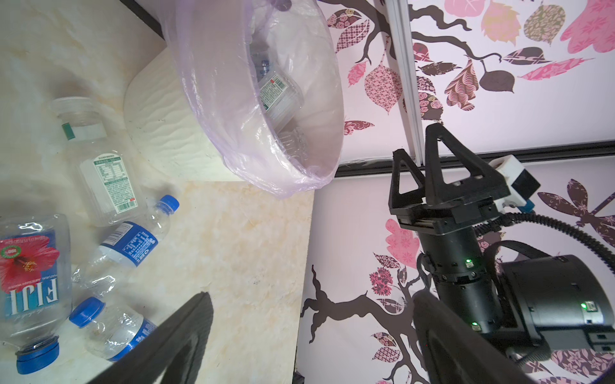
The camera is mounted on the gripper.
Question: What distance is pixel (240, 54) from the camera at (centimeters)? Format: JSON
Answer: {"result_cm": 19.5}

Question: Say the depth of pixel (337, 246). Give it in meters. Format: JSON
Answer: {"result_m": 0.858}

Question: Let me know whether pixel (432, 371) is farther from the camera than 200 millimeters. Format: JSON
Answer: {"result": false}

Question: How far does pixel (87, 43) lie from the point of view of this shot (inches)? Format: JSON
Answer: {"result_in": 12.7}

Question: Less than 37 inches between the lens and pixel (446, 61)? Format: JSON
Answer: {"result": true}

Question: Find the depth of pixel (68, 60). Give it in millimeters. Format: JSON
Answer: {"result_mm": 304}

